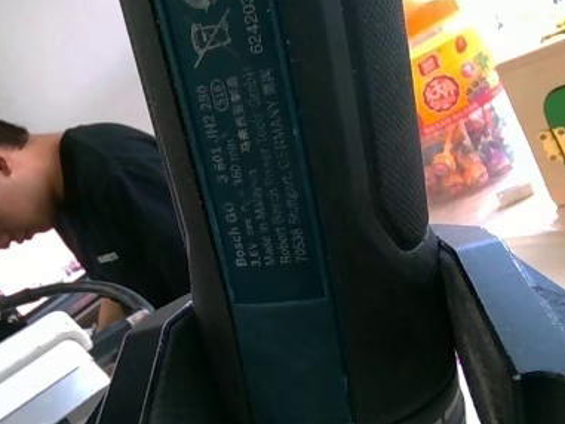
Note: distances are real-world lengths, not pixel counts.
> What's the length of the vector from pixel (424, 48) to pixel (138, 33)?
around 21.2 in
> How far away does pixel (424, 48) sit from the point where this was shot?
around 22.3 in
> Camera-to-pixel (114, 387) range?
around 2.7 in
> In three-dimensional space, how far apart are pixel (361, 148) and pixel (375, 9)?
around 0.6 in
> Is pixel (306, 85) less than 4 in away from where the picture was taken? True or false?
true
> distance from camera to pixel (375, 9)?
around 2.6 in
